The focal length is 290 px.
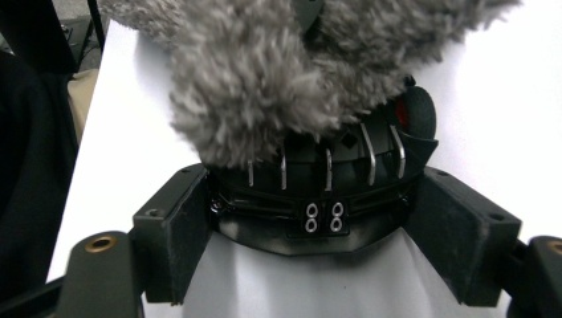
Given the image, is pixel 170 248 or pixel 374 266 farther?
pixel 374 266

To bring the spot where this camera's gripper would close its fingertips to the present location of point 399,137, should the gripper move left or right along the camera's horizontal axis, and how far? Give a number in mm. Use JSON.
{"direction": "right", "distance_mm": 23}

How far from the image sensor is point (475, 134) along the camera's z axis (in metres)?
0.128

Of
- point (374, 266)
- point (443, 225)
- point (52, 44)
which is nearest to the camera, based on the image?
point (443, 225)

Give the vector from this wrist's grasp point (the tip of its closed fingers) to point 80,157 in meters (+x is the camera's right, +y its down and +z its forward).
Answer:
(-0.091, -0.007, 0.004)

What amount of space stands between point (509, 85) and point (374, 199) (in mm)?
122

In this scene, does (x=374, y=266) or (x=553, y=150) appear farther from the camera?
(x=553, y=150)

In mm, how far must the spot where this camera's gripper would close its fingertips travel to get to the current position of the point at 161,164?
57

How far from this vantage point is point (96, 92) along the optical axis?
0.134m

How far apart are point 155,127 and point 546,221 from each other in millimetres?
159

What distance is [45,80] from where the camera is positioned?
0.813ft

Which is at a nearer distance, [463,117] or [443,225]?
[443,225]

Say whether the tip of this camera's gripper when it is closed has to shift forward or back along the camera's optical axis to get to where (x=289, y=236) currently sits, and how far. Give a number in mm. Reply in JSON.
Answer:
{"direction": "back", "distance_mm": 35}

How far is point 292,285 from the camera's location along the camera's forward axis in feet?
0.309

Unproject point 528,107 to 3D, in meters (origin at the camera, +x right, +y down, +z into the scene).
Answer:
(0.118, -0.024, 0.136)

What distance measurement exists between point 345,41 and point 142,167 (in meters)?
0.091

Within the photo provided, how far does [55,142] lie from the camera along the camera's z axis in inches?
7.76

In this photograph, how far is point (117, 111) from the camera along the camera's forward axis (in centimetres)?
12.9

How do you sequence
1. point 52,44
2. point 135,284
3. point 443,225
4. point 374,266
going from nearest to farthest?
1. point 135,284
2. point 443,225
3. point 374,266
4. point 52,44

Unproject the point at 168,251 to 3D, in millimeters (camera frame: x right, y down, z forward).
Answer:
(-23, 19, 60)

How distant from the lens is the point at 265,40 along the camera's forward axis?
0.057 metres

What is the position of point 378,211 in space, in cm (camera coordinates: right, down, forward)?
(2.7, 1.5, 8.1)

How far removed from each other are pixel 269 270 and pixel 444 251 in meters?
0.053

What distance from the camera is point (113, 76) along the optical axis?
0.140m

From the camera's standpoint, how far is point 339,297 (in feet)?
0.304

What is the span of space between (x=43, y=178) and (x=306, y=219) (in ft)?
0.608

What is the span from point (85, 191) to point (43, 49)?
1.185 ft
